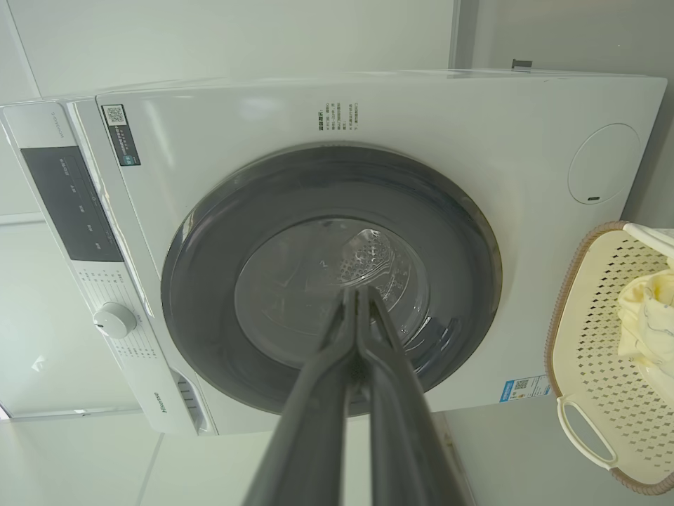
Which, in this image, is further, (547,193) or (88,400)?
(88,400)

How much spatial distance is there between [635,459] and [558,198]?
1.134 ft

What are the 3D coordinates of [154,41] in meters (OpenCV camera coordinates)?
(-0.447, -0.518, 0.864)

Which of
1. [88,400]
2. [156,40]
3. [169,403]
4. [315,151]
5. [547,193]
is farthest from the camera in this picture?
[88,400]

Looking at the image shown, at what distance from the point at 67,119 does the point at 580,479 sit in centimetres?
101.2

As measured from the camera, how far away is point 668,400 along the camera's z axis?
0.442 m

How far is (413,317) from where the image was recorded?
1.818 ft

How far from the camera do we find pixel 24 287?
1.083 m

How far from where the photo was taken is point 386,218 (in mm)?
443

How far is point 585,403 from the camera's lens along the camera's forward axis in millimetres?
472

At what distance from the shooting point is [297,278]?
537 millimetres

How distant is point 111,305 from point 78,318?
844 mm

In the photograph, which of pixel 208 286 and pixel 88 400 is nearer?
pixel 208 286

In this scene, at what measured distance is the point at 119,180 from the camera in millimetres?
412

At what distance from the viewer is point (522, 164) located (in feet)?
1.432

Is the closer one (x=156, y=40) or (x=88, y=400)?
(x=156, y=40)

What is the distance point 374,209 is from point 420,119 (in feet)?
0.391

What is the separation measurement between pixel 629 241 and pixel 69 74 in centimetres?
120.9

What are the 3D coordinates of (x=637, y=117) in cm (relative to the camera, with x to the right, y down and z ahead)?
(39.2, -17.7, 41.6)

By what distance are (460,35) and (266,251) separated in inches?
33.49

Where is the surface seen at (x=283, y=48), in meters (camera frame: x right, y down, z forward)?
(-0.137, -0.529, 0.900)

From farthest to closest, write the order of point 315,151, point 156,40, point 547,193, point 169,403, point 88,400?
point 88,400
point 156,40
point 169,403
point 547,193
point 315,151

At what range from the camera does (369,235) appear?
498mm
